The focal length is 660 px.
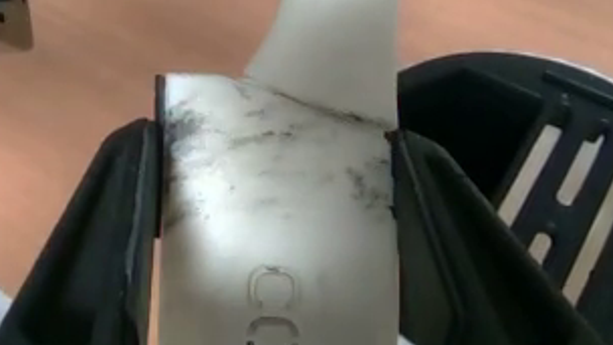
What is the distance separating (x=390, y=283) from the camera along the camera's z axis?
4.76 inches

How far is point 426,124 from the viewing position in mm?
293

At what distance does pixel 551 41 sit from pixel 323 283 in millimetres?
552

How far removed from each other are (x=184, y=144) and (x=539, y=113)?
207 mm

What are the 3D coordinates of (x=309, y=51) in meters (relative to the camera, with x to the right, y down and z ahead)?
(0.000, -0.023, 0.125)

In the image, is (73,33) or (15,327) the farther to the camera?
(73,33)

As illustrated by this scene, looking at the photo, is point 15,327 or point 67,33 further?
point 67,33

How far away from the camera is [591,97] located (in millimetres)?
292

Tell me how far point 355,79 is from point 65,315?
0.069 m

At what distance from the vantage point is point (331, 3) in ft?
0.408

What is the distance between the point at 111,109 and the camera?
21.51 inches

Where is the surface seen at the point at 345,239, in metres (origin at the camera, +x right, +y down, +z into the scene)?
(0.006, 0.012, 0.120)

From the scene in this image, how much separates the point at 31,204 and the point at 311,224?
0.426 meters

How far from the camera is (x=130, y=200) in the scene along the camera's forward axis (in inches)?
4.11

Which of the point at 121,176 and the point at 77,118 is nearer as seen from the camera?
the point at 121,176

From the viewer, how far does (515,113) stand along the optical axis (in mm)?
294

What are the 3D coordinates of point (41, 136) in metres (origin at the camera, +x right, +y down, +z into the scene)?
(-0.222, -0.030, 0.526)

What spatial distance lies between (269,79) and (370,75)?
19 millimetres

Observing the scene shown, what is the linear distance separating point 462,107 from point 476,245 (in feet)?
0.663

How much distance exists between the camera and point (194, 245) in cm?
11.7

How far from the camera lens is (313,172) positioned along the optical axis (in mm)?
121

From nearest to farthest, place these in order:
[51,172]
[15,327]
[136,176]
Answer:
[15,327] < [136,176] < [51,172]

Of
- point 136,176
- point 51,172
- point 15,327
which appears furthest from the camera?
point 51,172
